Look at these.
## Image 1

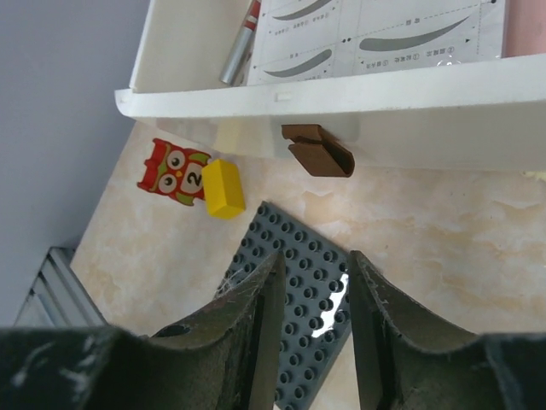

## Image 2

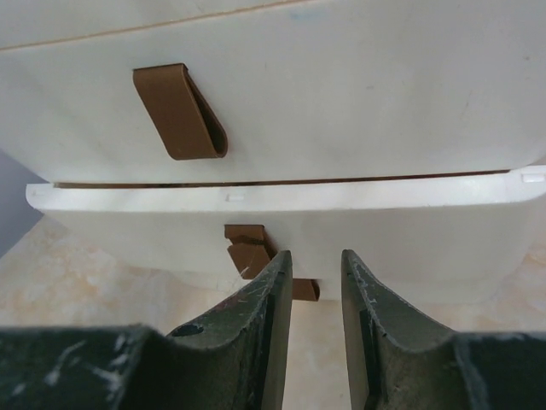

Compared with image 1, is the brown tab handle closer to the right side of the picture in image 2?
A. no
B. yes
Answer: A.
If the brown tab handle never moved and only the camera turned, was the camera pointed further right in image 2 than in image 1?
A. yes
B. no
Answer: A.
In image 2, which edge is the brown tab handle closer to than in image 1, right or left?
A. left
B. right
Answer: A.
